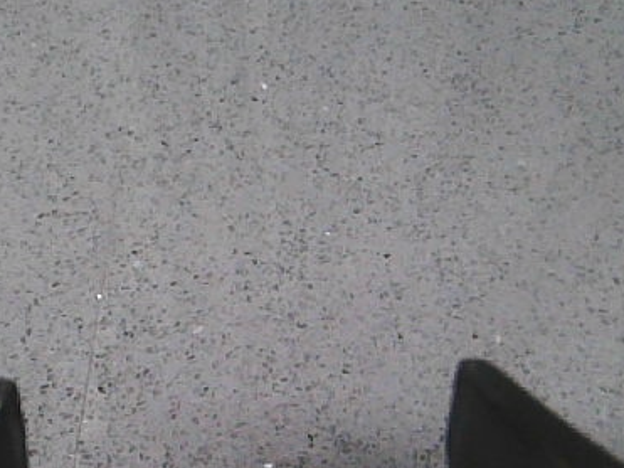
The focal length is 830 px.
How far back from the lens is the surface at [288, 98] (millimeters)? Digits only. 394
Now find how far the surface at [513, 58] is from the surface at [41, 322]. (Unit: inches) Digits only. 10.1
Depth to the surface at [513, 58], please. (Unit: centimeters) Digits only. 41.7
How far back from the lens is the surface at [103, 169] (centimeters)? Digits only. 36.6
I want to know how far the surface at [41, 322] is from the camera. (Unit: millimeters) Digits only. 329
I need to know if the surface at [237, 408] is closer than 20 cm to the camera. No.
